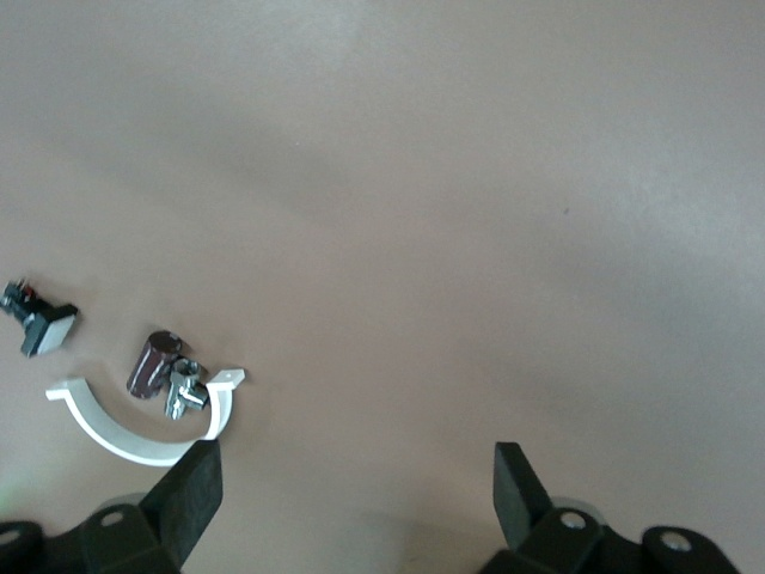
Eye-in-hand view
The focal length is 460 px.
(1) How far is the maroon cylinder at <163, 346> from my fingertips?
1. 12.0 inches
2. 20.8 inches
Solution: 1
